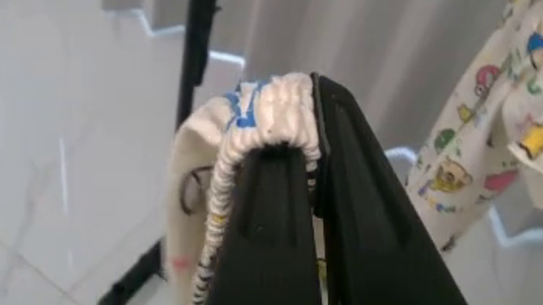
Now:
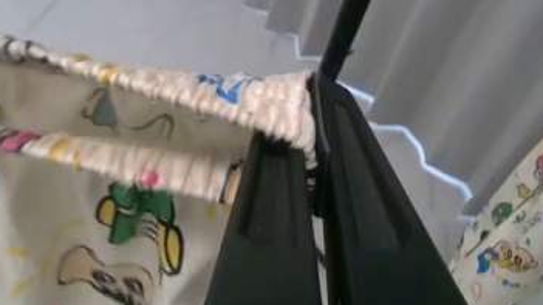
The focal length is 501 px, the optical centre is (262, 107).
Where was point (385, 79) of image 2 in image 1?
[253, 30]
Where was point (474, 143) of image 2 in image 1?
[358, 78]
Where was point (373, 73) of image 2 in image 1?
[236, 31]
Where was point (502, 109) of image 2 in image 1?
[378, 36]
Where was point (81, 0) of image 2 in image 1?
out of view
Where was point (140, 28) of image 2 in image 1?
out of view
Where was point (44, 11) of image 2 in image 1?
out of view
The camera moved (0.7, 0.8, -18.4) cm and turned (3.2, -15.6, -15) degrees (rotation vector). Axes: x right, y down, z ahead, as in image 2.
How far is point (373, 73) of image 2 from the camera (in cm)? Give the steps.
In image 1: (236, 31)
Lens distortion: small
Without the rotation = (236, 31) rotated by (-3.2, 15.6, 15) degrees = (390, 71)
Parallax in x = 390 - 373 = 17 px
Pixels from centre = 390 - 262 = 128 px
Depth = (focal length × move right - pixels from centre × move ahead) / parallax = (501 × 0.7 - 128 × (-18.4)) / 17 = (350.7 - (-2355.2)) / 17 = 2705.9 / 17 = 159.2 cm
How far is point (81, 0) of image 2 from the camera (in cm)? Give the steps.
In image 1: out of view, so can't triangulate
Estimated depth ≈ 177.4 cm
